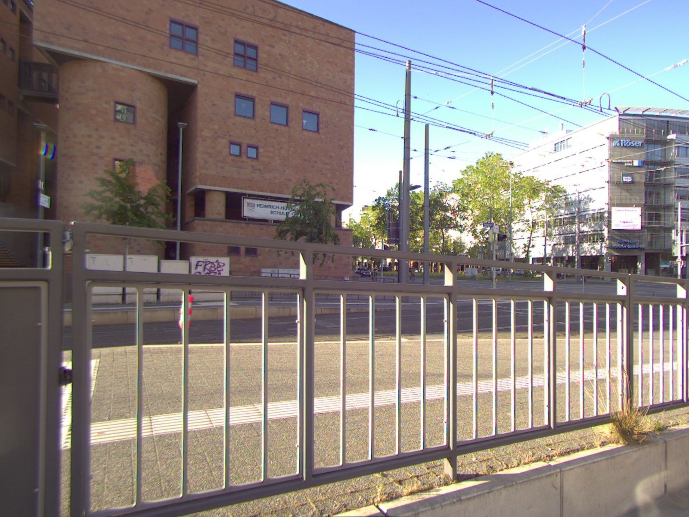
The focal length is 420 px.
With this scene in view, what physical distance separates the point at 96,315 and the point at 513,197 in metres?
59.6

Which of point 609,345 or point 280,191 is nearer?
point 609,345

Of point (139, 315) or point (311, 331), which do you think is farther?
point (139, 315)

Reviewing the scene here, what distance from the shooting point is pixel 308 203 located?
2644 centimetres

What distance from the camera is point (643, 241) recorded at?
6414 cm

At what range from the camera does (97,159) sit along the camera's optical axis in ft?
85.0

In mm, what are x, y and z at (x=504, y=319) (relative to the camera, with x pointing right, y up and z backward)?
(4152, -1525, -10789)

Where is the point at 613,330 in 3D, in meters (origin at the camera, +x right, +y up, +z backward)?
(5.96, -1.54, -9.05)

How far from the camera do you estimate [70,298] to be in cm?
1195

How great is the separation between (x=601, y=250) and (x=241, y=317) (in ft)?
226

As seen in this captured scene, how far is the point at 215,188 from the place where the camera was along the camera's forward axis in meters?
29.5

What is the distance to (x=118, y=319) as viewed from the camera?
1004 cm

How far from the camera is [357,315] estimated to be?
11.6 meters

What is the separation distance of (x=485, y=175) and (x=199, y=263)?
60.6 meters

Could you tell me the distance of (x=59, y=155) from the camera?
86.4 ft

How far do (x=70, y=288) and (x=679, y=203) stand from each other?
260 feet

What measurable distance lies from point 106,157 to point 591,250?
67533 millimetres

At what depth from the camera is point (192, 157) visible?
94.9ft

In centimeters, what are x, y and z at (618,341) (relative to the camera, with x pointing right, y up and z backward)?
(445, -130, -663)

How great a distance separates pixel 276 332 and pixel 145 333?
252 centimetres

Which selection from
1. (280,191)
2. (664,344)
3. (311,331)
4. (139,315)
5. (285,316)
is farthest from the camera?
(280,191)

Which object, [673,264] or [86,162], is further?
[673,264]

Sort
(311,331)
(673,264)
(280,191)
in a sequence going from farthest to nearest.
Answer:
(673,264)
(280,191)
(311,331)
